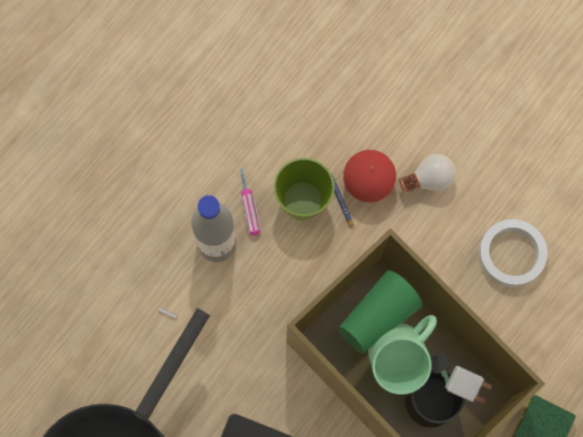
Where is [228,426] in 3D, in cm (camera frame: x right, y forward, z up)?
(-9.4, 175.5, -30.8)

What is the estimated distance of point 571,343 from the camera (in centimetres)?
179.9

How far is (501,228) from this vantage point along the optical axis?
1.816 m

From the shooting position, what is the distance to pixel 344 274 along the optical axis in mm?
1647

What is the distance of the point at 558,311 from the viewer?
1811 mm

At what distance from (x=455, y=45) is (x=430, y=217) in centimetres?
28.9

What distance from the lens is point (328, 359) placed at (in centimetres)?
178.6

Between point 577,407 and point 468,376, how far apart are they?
0.228 m

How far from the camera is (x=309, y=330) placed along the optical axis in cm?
179.6

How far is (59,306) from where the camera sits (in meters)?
1.803

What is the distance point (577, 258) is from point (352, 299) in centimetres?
35.3

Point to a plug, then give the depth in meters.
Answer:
(466, 384), 1.654 meters

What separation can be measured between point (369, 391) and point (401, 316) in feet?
0.589

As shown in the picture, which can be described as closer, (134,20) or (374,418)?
(374,418)

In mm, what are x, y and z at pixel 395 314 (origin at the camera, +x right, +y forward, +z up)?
(145, 1643, -133)

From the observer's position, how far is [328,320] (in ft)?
5.906

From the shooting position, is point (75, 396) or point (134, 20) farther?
point (134, 20)

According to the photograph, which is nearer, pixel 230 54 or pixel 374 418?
pixel 374 418
